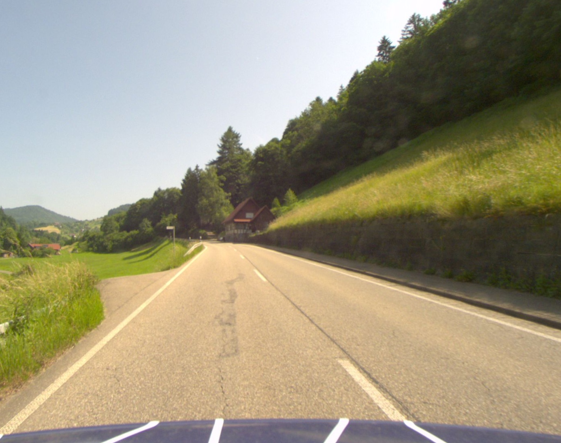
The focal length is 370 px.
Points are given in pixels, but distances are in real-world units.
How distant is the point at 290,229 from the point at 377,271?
24.1 meters

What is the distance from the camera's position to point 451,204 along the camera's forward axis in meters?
12.6

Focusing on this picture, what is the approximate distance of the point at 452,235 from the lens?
12145mm

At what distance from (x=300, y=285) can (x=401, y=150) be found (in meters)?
69.4

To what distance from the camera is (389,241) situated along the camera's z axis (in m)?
16.3

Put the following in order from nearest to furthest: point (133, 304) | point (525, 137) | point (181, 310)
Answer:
point (181, 310) → point (133, 304) → point (525, 137)

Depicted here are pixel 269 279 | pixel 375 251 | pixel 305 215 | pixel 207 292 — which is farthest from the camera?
pixel 305 215

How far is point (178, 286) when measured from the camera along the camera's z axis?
1145 centimetres

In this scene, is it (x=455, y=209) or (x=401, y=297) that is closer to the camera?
(x=401, y=297)

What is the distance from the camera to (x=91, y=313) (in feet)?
19.6

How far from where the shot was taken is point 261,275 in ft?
47.2

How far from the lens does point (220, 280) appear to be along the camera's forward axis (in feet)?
42.9

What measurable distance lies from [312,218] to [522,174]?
18.6m

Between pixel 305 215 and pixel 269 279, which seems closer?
pixel 269 279

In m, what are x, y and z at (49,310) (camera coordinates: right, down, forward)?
(-3.78, 1.45, 5.42)

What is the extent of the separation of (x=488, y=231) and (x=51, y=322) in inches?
415

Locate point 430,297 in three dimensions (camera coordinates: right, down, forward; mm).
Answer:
(3583, 1903, 9809)

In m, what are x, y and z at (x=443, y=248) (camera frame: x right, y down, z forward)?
(4.87, 0.85, 12.41)

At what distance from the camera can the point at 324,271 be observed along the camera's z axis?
1617 centimetres

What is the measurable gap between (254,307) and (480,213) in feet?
22.8

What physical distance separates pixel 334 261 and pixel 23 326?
16.9 metres

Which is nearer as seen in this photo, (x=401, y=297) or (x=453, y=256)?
(x=401, y=297)

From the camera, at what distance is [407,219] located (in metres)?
15.0
